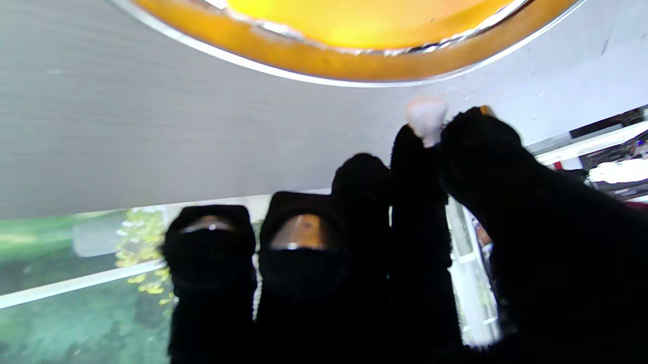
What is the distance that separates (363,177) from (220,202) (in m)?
0.414

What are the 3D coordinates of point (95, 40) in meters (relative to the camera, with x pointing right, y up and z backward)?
(-0.091, 0.054, -0.105)

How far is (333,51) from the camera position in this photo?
14.3 cm

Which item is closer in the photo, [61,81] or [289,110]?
[61,81]

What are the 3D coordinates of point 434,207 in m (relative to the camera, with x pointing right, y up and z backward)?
(0.036, -0.009, -0.095)

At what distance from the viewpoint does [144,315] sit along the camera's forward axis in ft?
1.148

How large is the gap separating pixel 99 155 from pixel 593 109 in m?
0.694

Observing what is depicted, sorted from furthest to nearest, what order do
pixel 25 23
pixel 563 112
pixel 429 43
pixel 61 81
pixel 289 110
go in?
pixel 563 112 > pixel 289 110 > pixel 429 43 > pixel 61 81 > pixel 25 23

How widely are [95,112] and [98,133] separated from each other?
0.027m

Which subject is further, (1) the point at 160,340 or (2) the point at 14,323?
(1) the point at 160,340

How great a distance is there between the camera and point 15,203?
246mm

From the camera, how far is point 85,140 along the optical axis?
0.566 feet

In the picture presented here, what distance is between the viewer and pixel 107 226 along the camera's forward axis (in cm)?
34.6

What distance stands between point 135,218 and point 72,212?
68 mm

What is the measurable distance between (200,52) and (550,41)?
23.2 centimetres

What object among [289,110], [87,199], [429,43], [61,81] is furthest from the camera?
[87,199]

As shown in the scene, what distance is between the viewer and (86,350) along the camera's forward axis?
1.004 ft

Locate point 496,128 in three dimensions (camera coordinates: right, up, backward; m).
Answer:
(0.041, 0.013, -0.068)

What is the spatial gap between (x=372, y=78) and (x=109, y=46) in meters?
0.121

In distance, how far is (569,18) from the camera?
0.566 feet

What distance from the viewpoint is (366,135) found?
31.2cm

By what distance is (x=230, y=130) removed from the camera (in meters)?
0.213

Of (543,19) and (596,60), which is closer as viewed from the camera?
(543,19)
